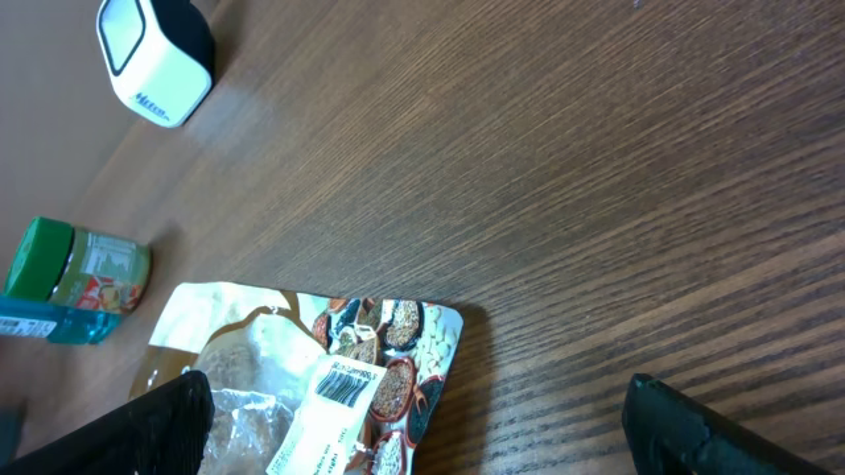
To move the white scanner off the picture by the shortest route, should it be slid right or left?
left
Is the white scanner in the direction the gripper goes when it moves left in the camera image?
yes
